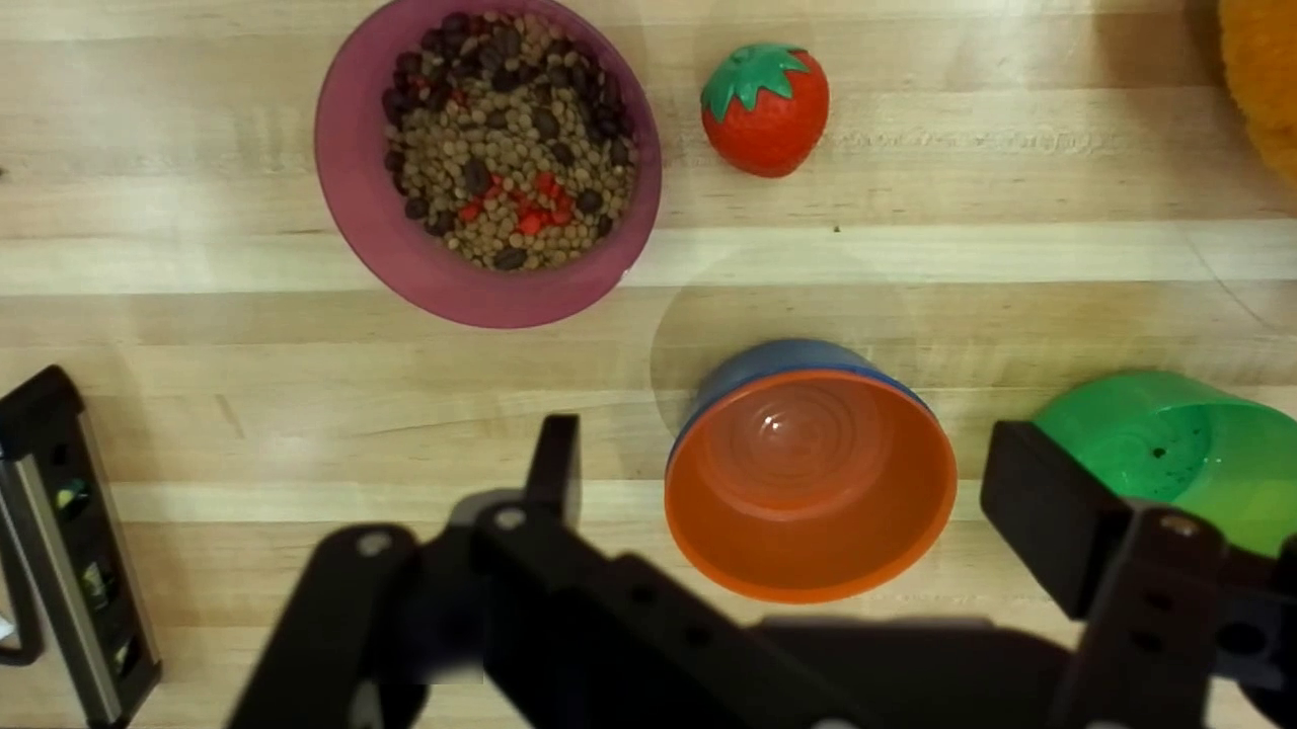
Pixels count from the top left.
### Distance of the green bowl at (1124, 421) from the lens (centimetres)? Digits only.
30.9

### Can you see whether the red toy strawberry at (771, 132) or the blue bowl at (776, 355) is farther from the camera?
blue bowl

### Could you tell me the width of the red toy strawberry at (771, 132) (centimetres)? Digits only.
4.4

